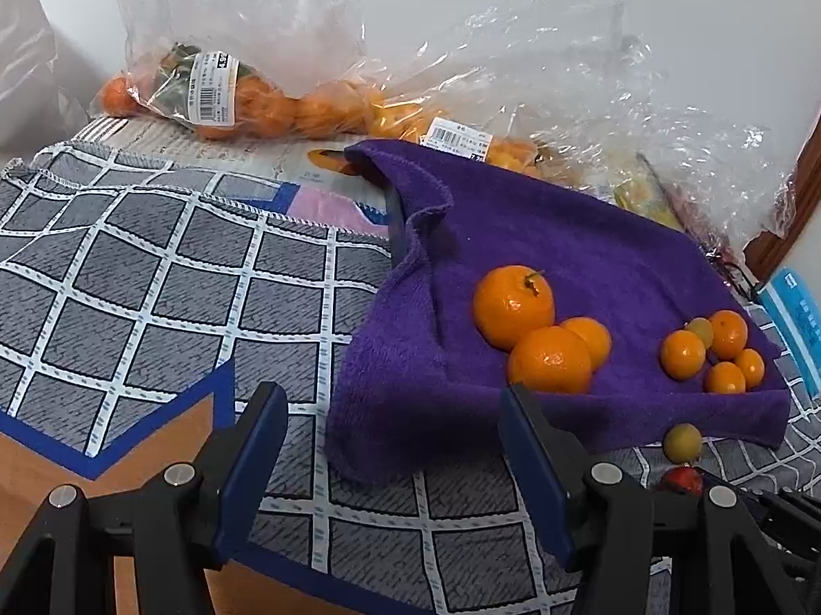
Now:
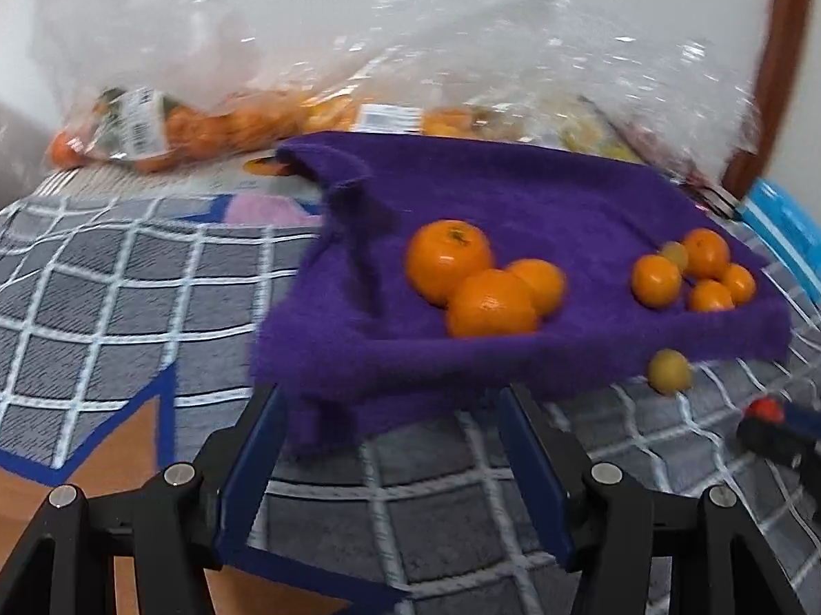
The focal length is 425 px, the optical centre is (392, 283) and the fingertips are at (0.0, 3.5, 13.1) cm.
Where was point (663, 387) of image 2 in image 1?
[675, 455]
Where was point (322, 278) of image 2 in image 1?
[405, 305]
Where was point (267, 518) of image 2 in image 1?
[329, 542]
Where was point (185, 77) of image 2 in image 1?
[275, 54]
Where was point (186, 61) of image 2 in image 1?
[280, 38]
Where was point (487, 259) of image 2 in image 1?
[551, 313]
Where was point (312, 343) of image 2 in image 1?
[394, 375]
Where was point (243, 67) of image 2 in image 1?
[337, 58]
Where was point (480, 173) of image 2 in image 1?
[537, 213]
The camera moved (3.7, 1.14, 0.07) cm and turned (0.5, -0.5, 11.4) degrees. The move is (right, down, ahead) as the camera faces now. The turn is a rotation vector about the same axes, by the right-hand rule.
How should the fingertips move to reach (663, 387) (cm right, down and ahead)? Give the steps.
Match in image 1: (675, 455)
Lens distortion: too large to triangulate
Depth by eye ≈ 17.9 cm
Right of the camera ≈ 13.8 cm
Down from the camera ≈ 5.3 cm
Offset = (right, down, depth) − fingertips = (13.8, 5.3, 17.9) − (0.0, 3.5, 13.1) = (13.8, 1.8, 4.8) cm
Between the fingers? no
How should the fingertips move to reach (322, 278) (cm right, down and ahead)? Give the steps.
Match in image 1: (405, 305)
Lens distortion: small
Corrected for the turn = (405, 305) rotated by (-0.5, 0.5, -11.4) degrees = (413, 305)
Shift in x = 413 − 322 = 91 px
Pixels from centre = 413 − 392 = 21 px
Depth = (focal length × move right − pixels from centre × move ahead) / shift = (425 × 3.7 − 21 × 0.07) / 91 = (1572.5 − 1.47) / 91 = 1571.03 / 91 = 17.3 cm
Right of the camera = (x − centre x) × depth / focal length = (322 − 392) × 17.3 / 425 = -2.8 cm
Down from the camera = (y − centre y) × depth / focal length = (278 − 283) × 17.3 / 425 = -0.2 cm
Offset = (right, down, depth) − fingertips = (-2.8, -0.2, 17.3) − (0.0, 3.5, 13.1) = (-2.8, -3.7, 4.2) cm
Between the fingers? no
